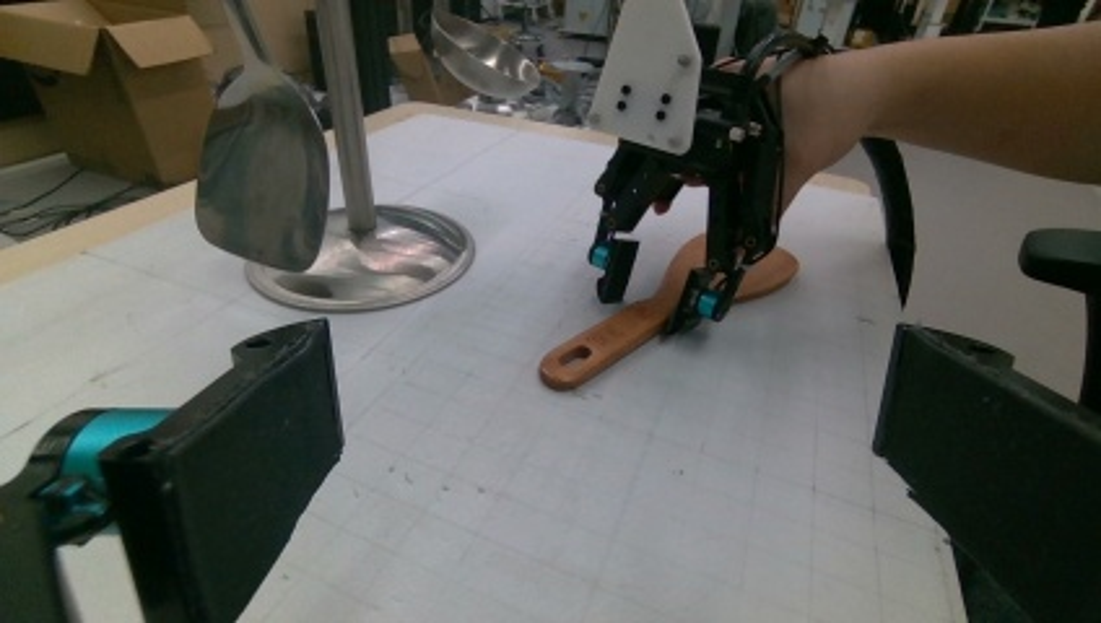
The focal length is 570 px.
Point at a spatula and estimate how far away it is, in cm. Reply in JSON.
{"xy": [260, 195], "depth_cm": 28.8}
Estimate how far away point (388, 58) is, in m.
2.426
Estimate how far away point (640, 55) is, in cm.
24.3
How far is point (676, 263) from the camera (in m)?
0.380
